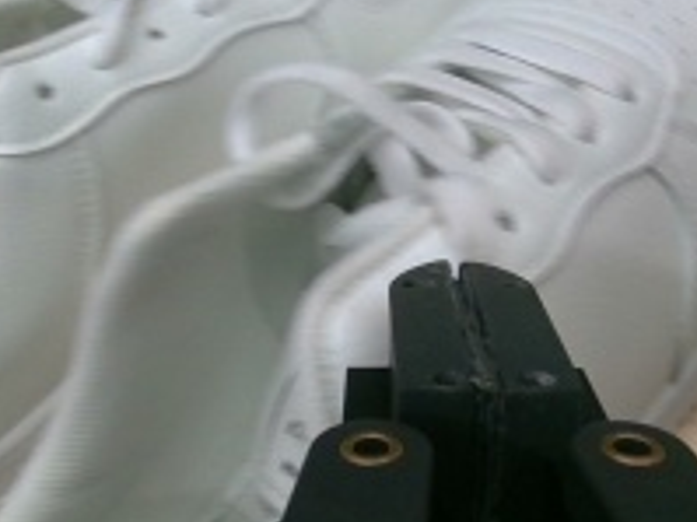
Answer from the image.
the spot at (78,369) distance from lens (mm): 140
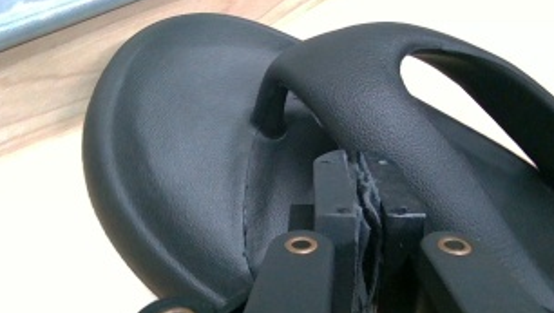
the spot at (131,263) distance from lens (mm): 118
